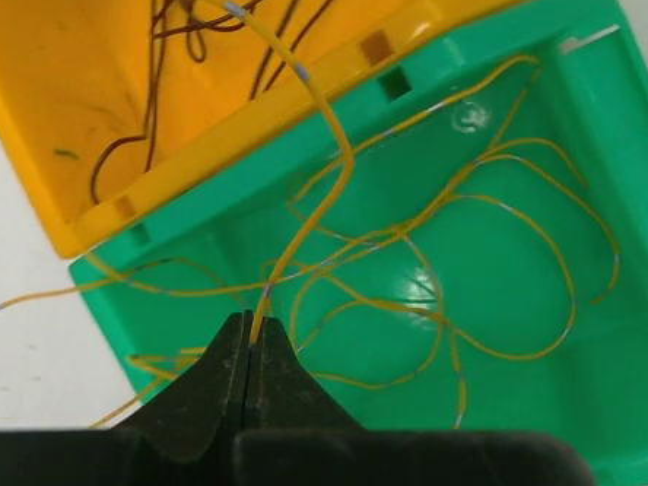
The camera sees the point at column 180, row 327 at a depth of 20 centimetres.
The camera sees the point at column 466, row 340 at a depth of 23 centimetres.
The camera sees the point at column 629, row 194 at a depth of 16 centimetres.
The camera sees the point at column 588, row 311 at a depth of 21 centimetres.
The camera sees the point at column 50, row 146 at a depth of 19 centimetres.
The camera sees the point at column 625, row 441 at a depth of 15 centimetres.
